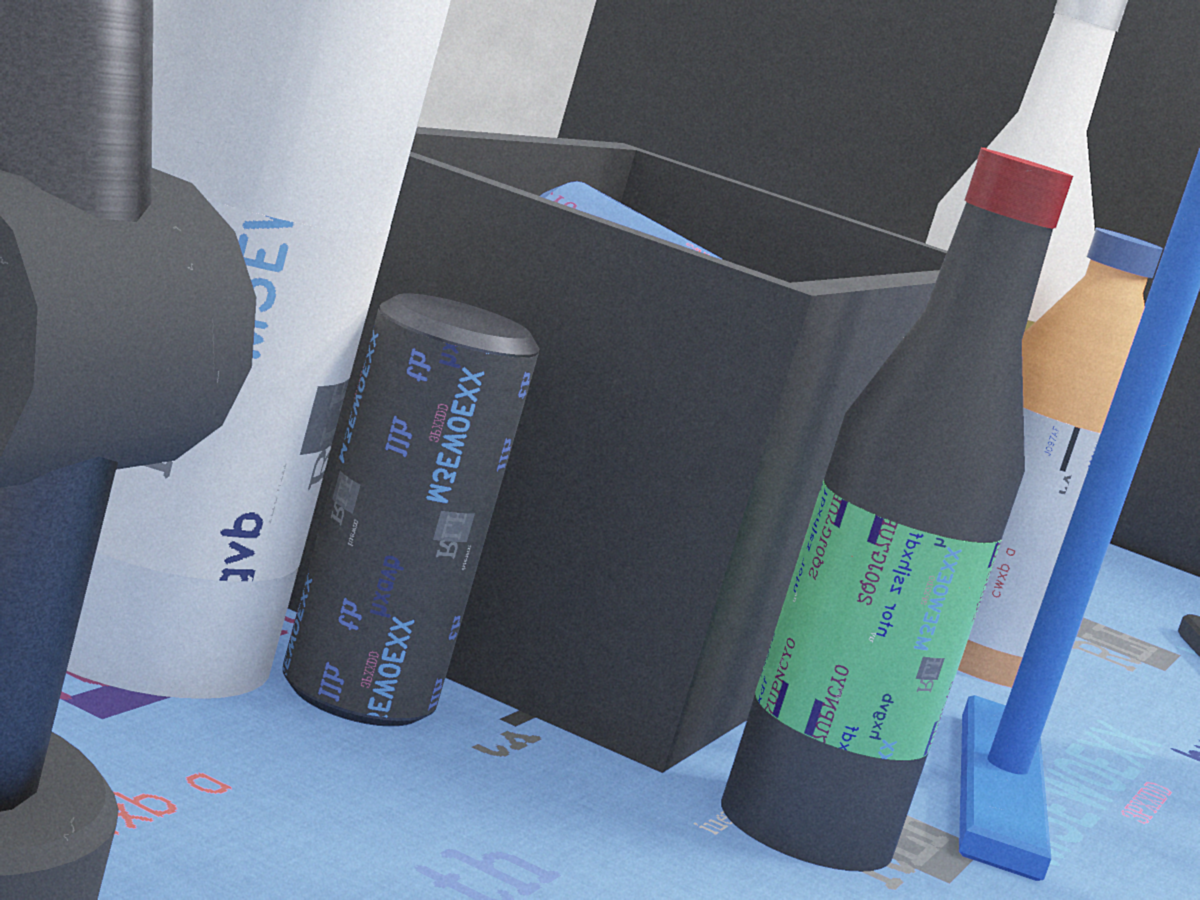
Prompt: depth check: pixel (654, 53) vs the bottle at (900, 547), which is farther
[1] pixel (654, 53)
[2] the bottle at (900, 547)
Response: [1] pixel (654, 53)

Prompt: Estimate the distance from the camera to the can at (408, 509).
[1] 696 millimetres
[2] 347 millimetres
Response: [1] 696 millimetres

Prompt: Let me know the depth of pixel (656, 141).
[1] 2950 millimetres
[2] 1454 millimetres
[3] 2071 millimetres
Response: [2] 1454 millimetres

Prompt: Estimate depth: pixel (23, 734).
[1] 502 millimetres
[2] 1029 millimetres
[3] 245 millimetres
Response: [1] 502 millimetres

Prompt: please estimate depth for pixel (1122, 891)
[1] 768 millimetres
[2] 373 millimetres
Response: [1] 768 millimetres

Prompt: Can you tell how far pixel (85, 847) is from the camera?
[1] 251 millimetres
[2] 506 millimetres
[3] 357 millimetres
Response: [2] 506 millimetres

